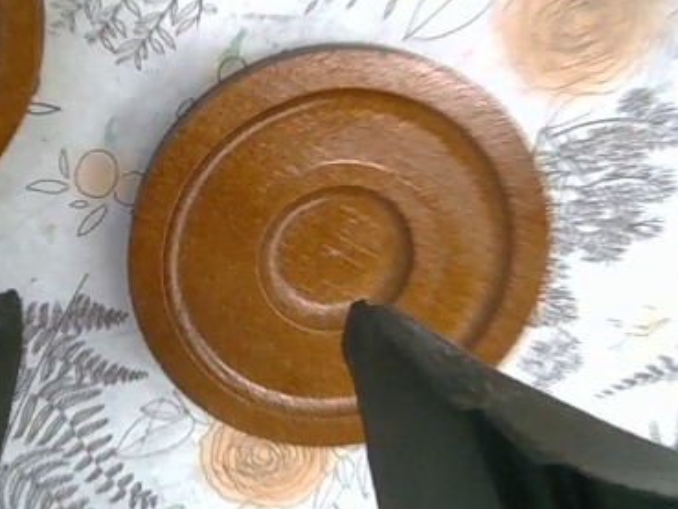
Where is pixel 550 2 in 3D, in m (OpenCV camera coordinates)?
(0.051, -0.063, 0.205)

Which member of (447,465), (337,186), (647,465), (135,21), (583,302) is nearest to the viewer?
(647,465)

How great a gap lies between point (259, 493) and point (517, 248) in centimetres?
10.5

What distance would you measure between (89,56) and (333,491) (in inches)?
5.86

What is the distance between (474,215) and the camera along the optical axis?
0.212m

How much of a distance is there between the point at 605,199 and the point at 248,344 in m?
0.105

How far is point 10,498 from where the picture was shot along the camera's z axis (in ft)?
0.740

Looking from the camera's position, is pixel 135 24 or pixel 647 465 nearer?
pixel 647 465

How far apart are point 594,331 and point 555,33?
0.289 ft

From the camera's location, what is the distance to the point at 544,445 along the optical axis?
0.085m

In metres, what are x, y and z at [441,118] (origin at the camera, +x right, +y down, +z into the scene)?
(0.024, -0.033, 0.199)

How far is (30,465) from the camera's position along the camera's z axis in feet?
0.731

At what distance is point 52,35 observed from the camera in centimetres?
18.0

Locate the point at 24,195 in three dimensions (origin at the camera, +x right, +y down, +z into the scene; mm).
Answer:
(-81, -15, 193)

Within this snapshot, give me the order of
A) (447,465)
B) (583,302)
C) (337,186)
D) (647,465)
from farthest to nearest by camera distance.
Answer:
(583,302) → (337,186) → (447,465) → (647,465)

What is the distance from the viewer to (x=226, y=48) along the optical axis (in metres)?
0.191

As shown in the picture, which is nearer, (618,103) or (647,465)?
(647,465)

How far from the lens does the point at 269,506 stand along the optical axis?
0.805 feet

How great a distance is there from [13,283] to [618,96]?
16.7 centimetres

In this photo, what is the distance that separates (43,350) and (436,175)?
115mm

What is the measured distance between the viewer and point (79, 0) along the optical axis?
179 millimetres

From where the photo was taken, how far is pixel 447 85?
19.5 centimetres

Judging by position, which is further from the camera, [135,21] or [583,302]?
[583,302]
